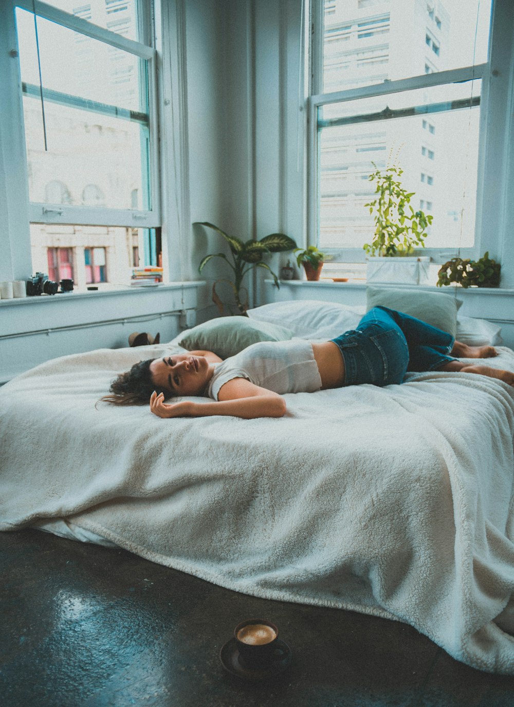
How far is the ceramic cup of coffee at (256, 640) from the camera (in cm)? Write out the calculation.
Opposite edges: (255, 619), (255, 667)
Actual size ≈ 10.4 cm
Size in the image = 667 − 619 = 48 px
Focal length ≈ 560 px
Distance from the camera = focal length × actual size / size in the image = 560 × 10.4 / 48 = 121.3 cm
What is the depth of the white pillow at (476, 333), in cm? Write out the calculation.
Opposite edges: (456, 333), (502, 340)
Actual size ≈ 25.6 cm
Size in the image = √((502 − 456)² + (340 − 333)²) = 47 px
Distance from the camera = focal length × actual size / size in the image = 560 × 25.6 / 47 = 305.0 cm
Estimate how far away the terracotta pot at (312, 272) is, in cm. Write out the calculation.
Opposite edges: (302, 263), (323, 263)
Actual size ≈ 15.7 cm
Size in the image = 323 − 302 = 21 px
Distance from the camera = focal length × actual size / size in the image = 560 × 15.7 / 21 = 418.7 cm
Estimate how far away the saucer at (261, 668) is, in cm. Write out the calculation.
Opposite edges: (220, 658), (290, 660)
Actual size ≈ 15.5 cm
Size in the image = √((290 − 220)² + (660 − 658)²) = 70 px
Distance from the camera = focal length × actual size / size in the image = 560 × 15.5 / 70 = 124.0 cm
